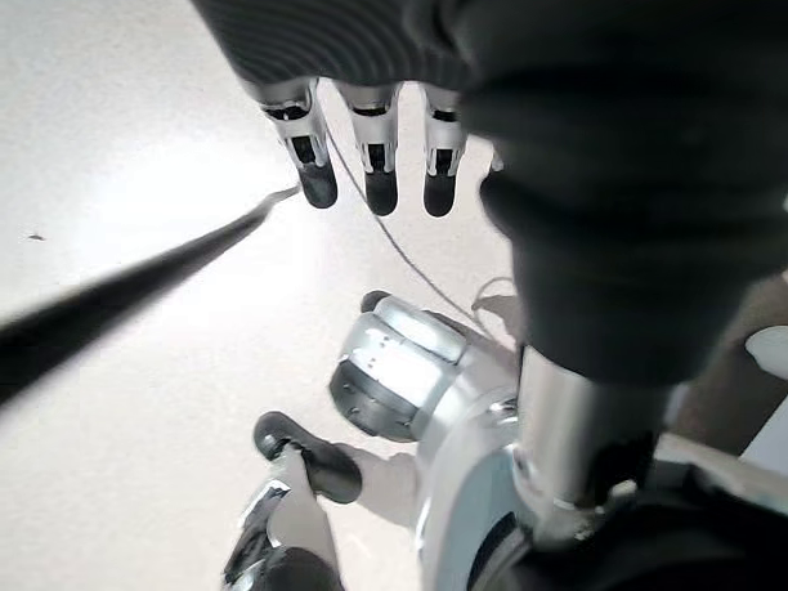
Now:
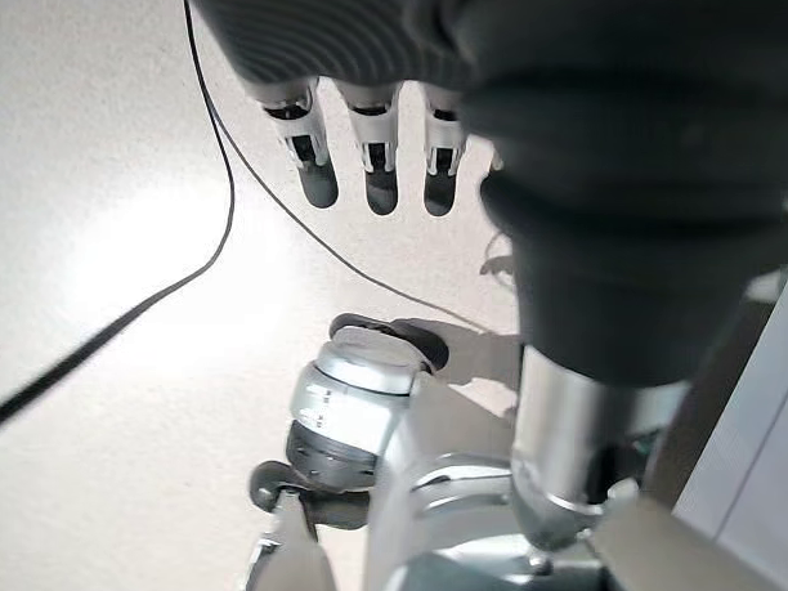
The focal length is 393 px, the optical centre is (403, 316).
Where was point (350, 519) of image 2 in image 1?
[341, 493]
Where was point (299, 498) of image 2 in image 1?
[301, 456]
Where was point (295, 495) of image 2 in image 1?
[298, 451]
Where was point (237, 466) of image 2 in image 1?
[245, 412]
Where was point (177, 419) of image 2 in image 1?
[199, 352]
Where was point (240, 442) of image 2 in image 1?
[253, 389]
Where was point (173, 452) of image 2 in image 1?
[187, 383]
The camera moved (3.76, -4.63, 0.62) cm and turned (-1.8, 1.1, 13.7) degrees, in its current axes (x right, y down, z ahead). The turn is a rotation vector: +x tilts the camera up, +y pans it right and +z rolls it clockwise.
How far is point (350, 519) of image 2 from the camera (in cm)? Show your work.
Same point in image 1: (341, 493)
Lens distortion: small
With the camera's turn undone = (341, 493) rotated by (1.8, -1.1, -13.7) degrees = (376, 489)
Disparity in y = 489 - 519 = -30 px
Pixels from centre = 489 - 316 = 173 px
Depth = (focal length × move down - pixels from centre × move ahead) / disparity = (393 × (-4.63) - 173 × 0.62) / (-30) = (-1819.59 - 107.26) / (-30) = -1926.85 / (-30) = 64.2 cm
